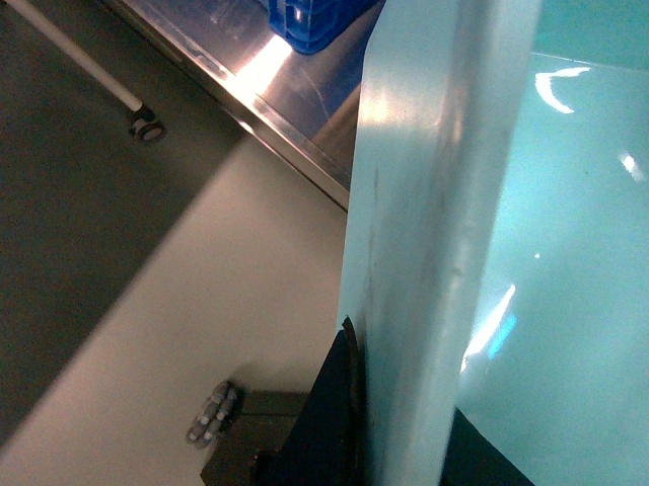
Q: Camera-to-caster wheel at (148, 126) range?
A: 36.8 in
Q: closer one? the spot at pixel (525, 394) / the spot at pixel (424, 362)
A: the spot at pixel (424, 362)
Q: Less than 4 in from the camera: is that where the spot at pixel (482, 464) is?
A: yes
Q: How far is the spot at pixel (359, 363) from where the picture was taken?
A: 3.3 in
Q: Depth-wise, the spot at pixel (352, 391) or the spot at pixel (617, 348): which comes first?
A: the spot at pixel (352, 391)
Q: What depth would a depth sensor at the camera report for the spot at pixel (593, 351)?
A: 6.3 in
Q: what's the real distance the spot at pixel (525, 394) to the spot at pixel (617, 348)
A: 1.6 in
